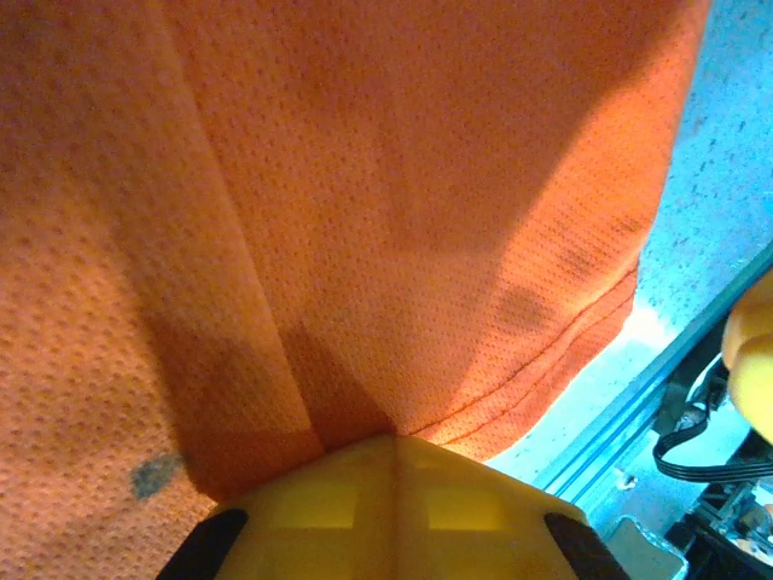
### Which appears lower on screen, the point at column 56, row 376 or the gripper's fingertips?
the gripper's fingertips

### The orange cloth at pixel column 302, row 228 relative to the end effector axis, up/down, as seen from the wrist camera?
5cm up

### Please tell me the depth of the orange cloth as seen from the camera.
6cm

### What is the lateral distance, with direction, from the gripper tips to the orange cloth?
1cm to the left

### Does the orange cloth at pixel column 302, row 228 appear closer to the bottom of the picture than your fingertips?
no

